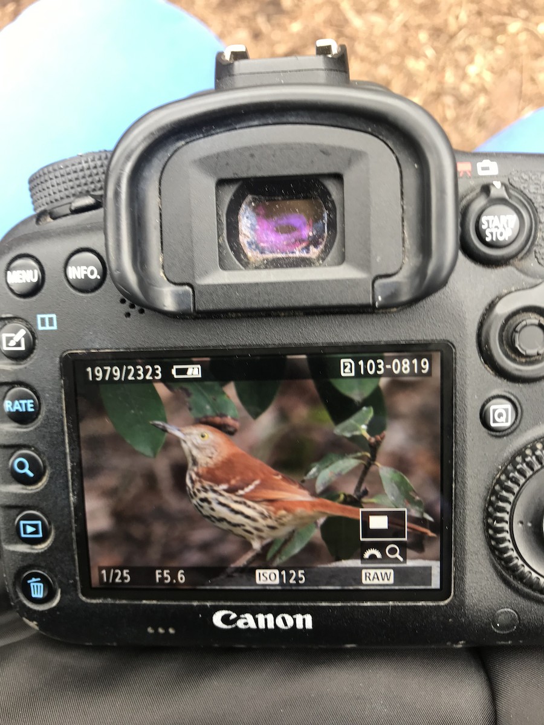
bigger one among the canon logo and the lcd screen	lcd screen
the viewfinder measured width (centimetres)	2
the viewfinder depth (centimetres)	14
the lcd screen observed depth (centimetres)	15
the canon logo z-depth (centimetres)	15
